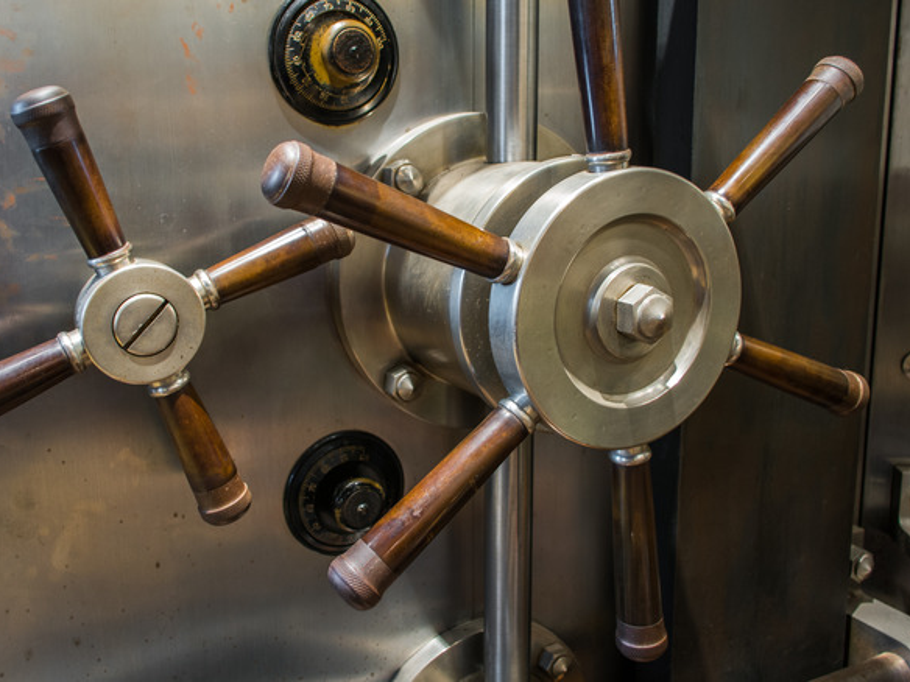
the round metal flange seen at x=373, y=268 distance to camera:
0.808 m.
distance from camera to the wooden handle grip seen at x=379, y=210:
0.593 m.
camera-nearest of the spoked handwheel seen at x=119, y=318 and the small black dial seen at x=340, y=489:
The spoked handwheel.
width of the small black dial seen at x=340, y=489 in scene:
0.102 m.
